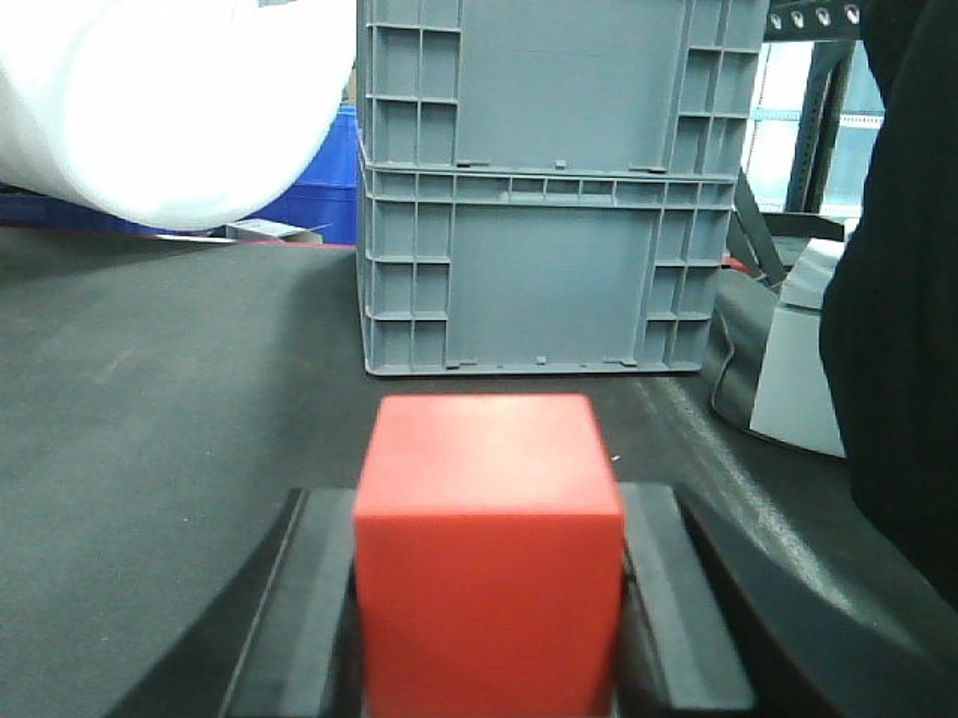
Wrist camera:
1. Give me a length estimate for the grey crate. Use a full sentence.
The actual length of the grey crate is close to 408 millimetres.
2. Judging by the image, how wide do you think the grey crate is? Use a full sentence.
The grey crate is roughly 227 millimetres across.
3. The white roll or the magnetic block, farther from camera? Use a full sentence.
Between the white roll and the magnetic block, the object deeper in the scene is the white roll.
